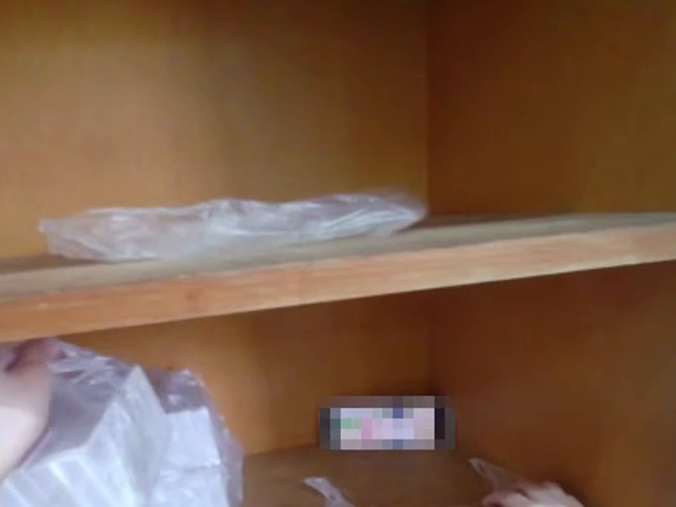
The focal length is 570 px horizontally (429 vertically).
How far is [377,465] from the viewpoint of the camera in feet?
1.901

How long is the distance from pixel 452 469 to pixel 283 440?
0.648 ft

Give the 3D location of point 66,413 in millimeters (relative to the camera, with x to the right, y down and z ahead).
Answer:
(-151, 113, 285)

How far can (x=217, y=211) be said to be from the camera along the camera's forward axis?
13.48 inches

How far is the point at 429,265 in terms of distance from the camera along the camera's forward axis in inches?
10.73

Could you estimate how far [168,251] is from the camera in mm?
350

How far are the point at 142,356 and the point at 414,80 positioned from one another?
448mm

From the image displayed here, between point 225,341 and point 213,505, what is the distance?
23.9 cm

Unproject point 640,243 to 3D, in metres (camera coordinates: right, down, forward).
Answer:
(0.146, -0.003, 0.314)

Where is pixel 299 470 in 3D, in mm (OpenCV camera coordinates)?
(-37, 308, 571)

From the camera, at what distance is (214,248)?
0.352m

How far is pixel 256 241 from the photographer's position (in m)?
0.334

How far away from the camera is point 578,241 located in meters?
0.300

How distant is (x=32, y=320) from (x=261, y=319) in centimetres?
42.6

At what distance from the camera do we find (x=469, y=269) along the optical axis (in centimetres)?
27.9

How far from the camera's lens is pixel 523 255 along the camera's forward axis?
289 millimetres
